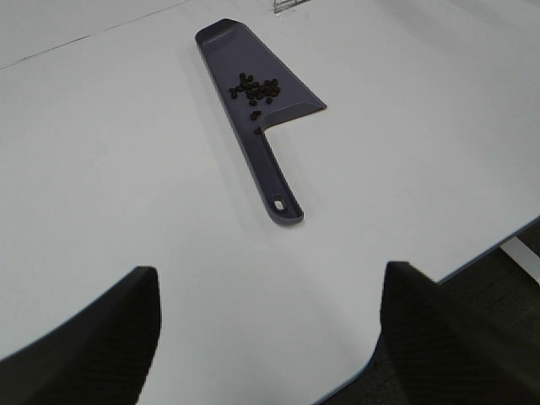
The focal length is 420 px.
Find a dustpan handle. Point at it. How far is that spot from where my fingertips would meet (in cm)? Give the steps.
Where the fingertips would meet: at (268, 293), depth ≈ 12.1 cm
Dustpan handle: at (274, 181), depth ≈ 42.5 cm
Forward = object depth - fingertip depth = 42.5 - 12.1 = 30.4 cm
Right of the fingertips ≈ 0.6 cm
Down from the fingertips ≈ -3.4 cm
Total distance = √(forward² + right² + down²) = √(30.4² + 0.6² + (-3.4)²) = 30.6 cm
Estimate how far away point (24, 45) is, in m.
0.607
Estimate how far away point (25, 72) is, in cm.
57.1
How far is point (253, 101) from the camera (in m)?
0.497
